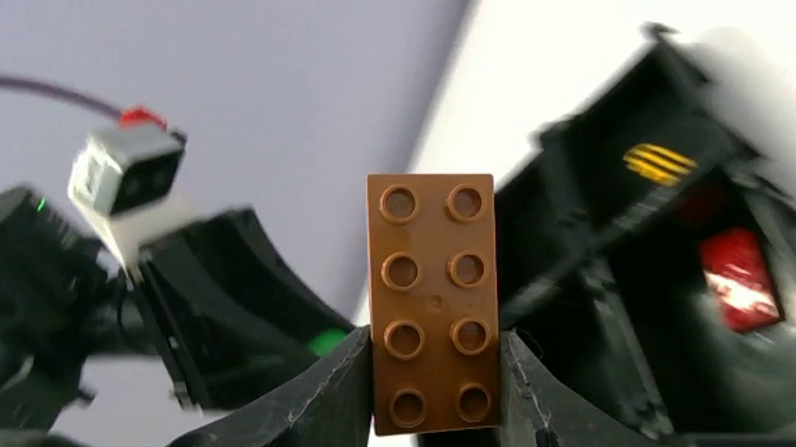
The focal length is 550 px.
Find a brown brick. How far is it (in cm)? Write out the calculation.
Position in the image: (433, 302)
Edges: (429, 174), (438, 432)
Span in the image = √((438 - 429)² + (432 - 174)²) = 258 px
Real span ≈ 6.3 cm
Distance = focal length × real span / span in the image = 550 × 6.3 / 258 = 13.4 cm
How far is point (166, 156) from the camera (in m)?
0.27
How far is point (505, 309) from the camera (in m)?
0.45
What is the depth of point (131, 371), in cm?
72.4
